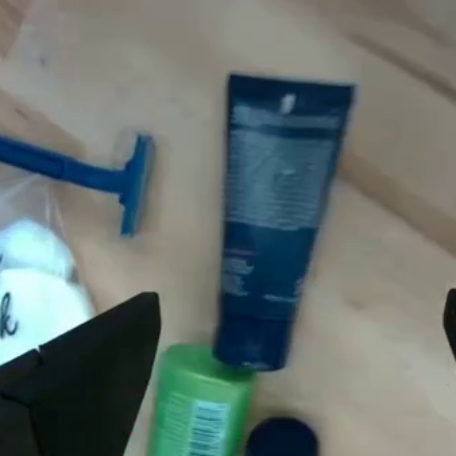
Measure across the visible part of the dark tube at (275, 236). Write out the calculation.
Real size: about 10.2 cm
Opposite edges: (262, 370), (291, 82)
Size in the image = sqrt((291 - 262)^2 + (370 - 82)^2) = 289 px
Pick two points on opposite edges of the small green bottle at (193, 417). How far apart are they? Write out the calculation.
Real size: about 3.4 cm
Opposite edges: (154, 412), (243, 425)
Size in the image = sqrt((243 - 154)^2 + (425 - 412)^2) = 90 px
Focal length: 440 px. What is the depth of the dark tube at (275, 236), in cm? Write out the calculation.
Depth = focal length * real size / size in the image = 440 * 10.2 / 289 = 15.5 cm
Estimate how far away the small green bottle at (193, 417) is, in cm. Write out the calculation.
Depth = focal length * real size / size in the image = 440 * 3.4 / 90 = 16.6 cm
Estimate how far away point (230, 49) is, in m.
0.162
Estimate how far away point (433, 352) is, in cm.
16.4
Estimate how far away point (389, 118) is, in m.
0.154
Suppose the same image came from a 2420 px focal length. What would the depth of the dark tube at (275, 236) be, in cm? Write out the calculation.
Depth = focal length * real size / size in the image = 2420 * 10.2 / 289 = 85.4 cm
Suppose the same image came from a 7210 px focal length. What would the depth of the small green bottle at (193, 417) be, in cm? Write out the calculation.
Depth = focal length * real size / size in the image = 7210 * 3.4 / 90 = 272.4 cm
